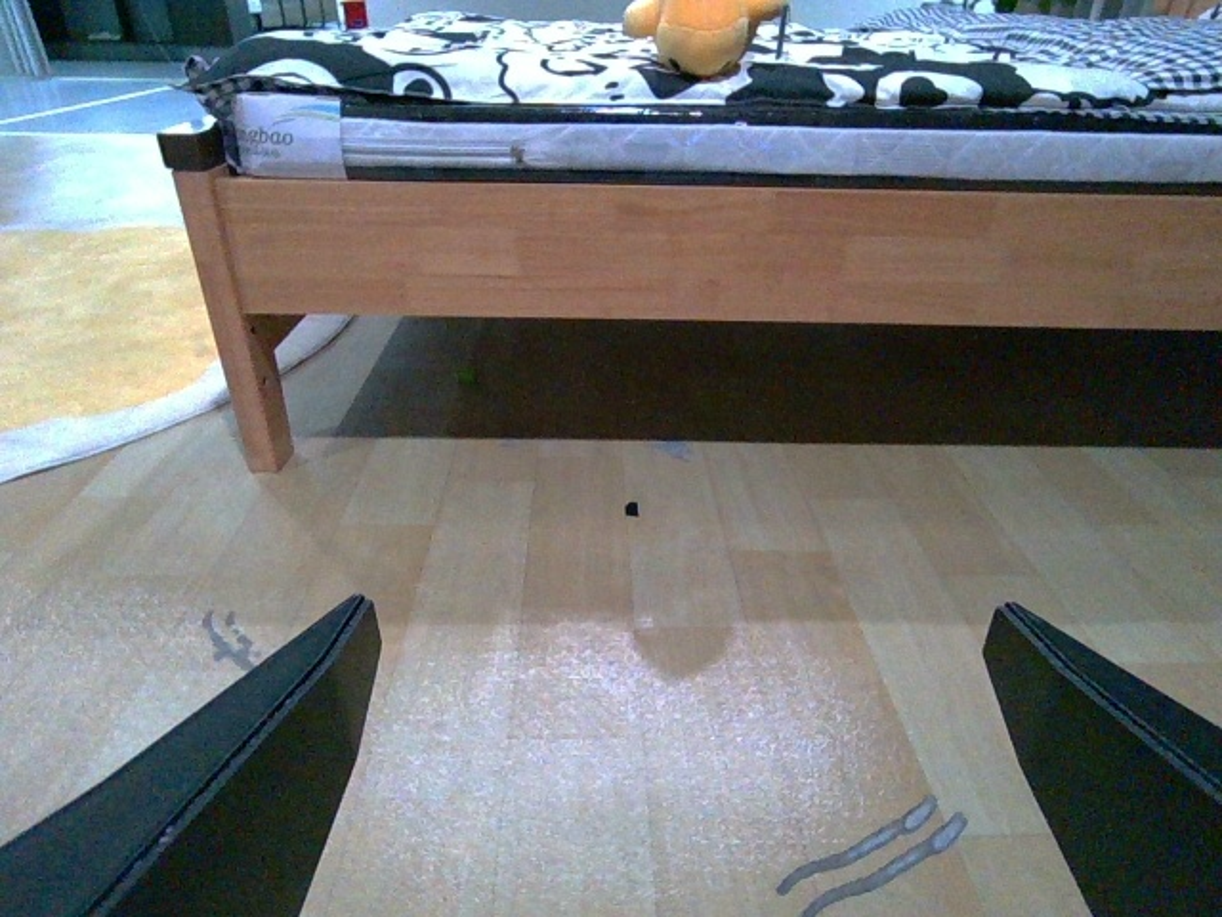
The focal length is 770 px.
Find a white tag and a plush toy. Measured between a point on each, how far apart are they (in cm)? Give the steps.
White tag: at (291, 138), depth ≈ 84.4 cm
Plush toy: at (701, 37), depth ≈ 87.3 cm
Gap in the image plane ≈ 47.9 cm
Depth gap = 87.3 - 84.4 = 2.9 cm
Total distance = √(gap in the image plane² + depth gap²) = √(47.9² + 2.9²) = 48.0 cm
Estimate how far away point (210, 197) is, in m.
0.861
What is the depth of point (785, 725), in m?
0.727
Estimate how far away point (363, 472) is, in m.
1.102
